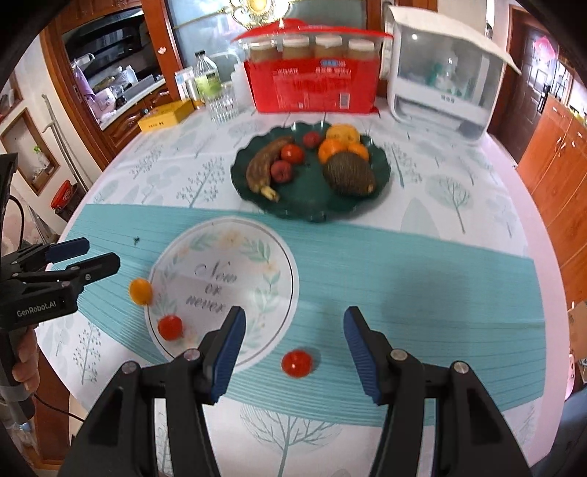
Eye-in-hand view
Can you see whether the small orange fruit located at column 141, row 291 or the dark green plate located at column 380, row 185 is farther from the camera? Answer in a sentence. The dark green plate is the farther one.
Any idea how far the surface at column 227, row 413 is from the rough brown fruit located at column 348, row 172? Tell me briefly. About 29.8 cm, straight-line.
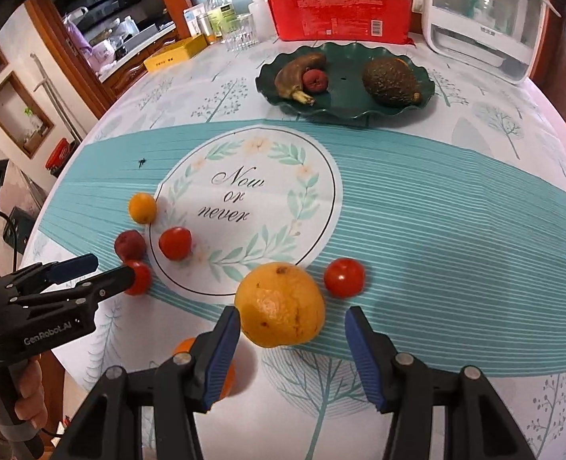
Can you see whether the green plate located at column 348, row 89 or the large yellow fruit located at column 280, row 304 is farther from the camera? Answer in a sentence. The green plate is the farther one.
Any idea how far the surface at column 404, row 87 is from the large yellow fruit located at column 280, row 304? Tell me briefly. About 24.7 cm, straight-line.
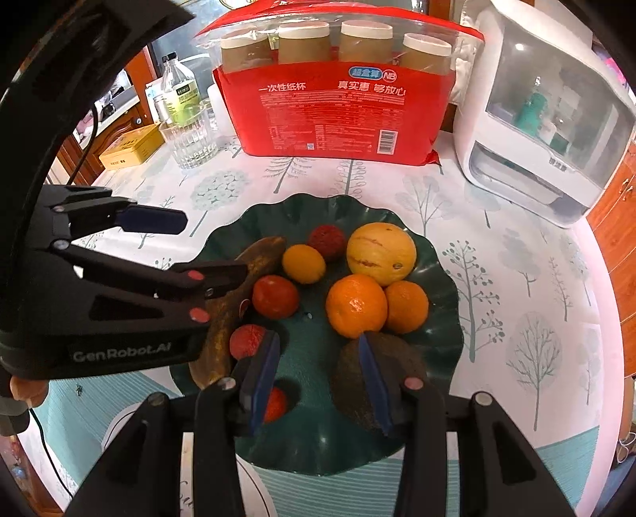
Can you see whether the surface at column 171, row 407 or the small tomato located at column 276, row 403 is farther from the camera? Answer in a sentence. The small tomato located at column 276, row 403 is the farther one.
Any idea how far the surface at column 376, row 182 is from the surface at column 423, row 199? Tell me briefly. About 6.2 cm, straight-line.
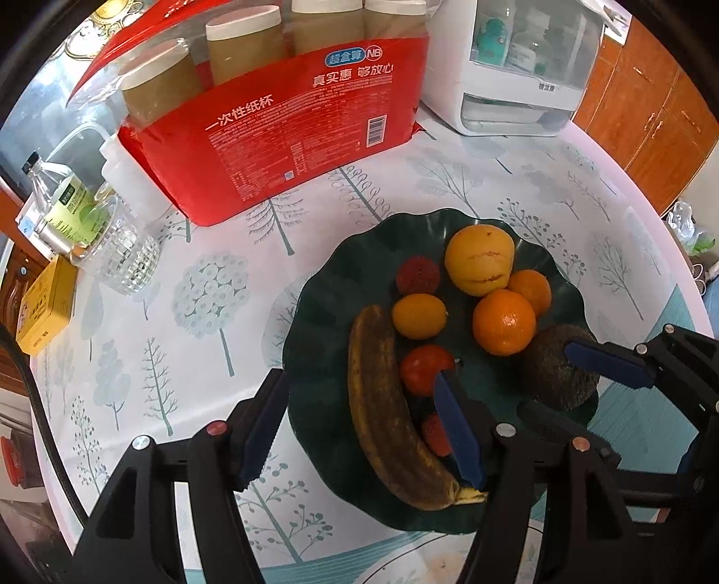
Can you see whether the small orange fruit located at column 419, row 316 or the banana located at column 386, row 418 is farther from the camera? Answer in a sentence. The small orange fruit is the farther one.
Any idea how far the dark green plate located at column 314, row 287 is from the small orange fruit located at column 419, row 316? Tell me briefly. About 7.4 cm, straight-line.
